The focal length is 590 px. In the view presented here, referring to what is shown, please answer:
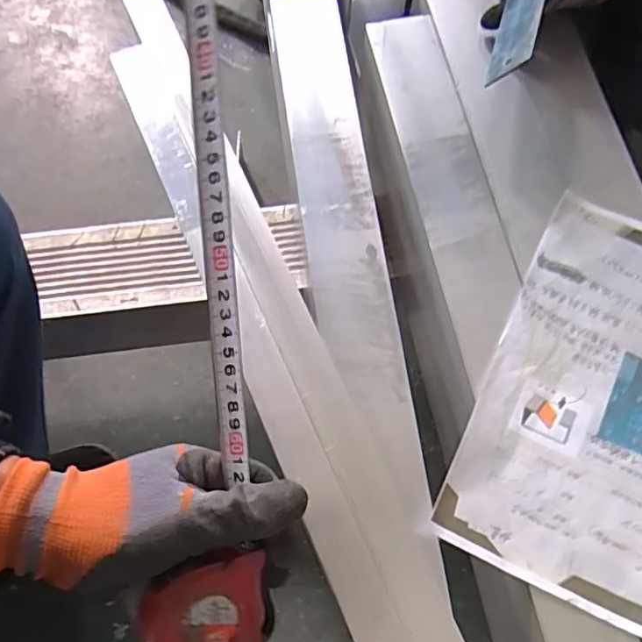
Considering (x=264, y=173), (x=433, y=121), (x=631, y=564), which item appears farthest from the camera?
(x=264, y=173)

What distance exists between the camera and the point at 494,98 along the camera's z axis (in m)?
0.544

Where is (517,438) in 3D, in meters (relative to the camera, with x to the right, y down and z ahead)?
(0.138, 0.084, 0.414)

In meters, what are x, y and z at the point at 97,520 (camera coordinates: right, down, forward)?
(-0.108, 0.096, 0.269)

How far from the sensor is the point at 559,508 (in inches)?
15.62

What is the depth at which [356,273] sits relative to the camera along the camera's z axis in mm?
471

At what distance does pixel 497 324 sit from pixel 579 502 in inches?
5.50

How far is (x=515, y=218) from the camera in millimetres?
495

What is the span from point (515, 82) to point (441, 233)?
0.541 feet

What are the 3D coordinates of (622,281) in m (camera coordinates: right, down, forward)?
(0.232, -0.028, 0.475)

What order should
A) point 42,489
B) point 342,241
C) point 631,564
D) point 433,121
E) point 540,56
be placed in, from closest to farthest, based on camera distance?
point 42,489, point 631,564, point 342,241, point 433,121, point 540,56

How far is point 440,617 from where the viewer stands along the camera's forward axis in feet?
1.126

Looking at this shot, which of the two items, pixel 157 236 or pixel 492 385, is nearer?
pixel 492 385

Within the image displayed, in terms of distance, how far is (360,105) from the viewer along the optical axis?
0.625 m

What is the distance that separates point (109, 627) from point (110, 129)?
715 mm

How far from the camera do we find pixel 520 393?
0.429 metres

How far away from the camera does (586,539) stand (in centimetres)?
38.9

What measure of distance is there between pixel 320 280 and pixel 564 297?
18.6cm

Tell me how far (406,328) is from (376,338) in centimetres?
26.8

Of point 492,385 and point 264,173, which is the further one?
point 264,173

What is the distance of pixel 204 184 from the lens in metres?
0.318

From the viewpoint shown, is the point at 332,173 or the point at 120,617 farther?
the point at 120,617

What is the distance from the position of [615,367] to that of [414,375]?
336 mm
